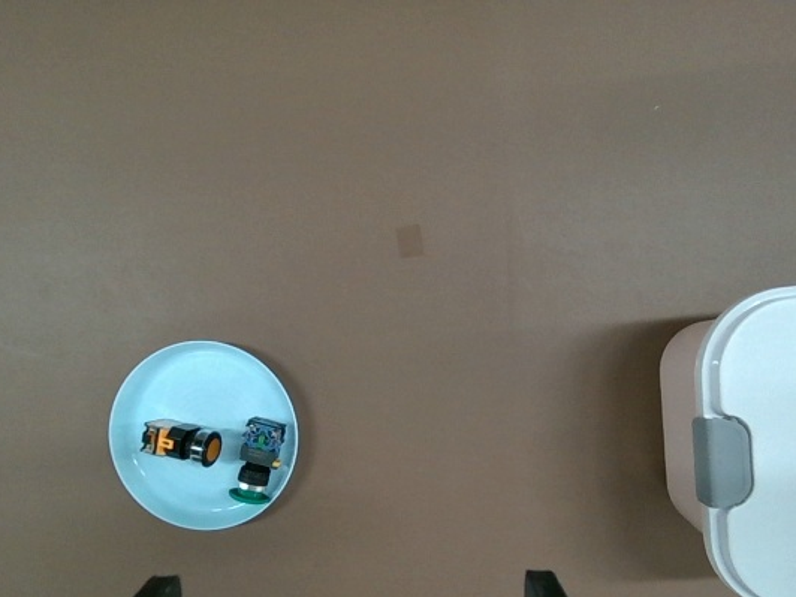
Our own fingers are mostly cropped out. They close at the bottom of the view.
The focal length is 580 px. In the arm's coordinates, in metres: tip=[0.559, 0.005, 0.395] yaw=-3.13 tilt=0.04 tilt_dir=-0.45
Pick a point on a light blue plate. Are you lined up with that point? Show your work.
Light blue plate: at (214, 385)
Going straight down, the gripper lands at: (399, 400)
Error right in the picture ≈ -0.182 m
Error up in the picture ≈ 0.017 m
Picture right, in the arm's axes = (cos(yaw), sin(yaw)) = (cos(-3.13), sin(-3.13)) = (-1.000, -0.012)
Picture up, in the arm's axes = (-sin(yaw), cos(yaw)) = (0.012, -1.000)
Move = error right · picture right + error up · picture up = -0.182 · (-1.000, -0.012) + 0.017 · (0.012, -1.000) = (0.182, -0.015) m
New position = tip + move = (0.559, 0.005) + (0.182, -0.015) = (0.741, -0.010) m
Length of the move = √(0.182² + (-0.015)²) = 0.183 m
Lined up (within 0.02 m)? 0.183 ≥ 0.02, so no
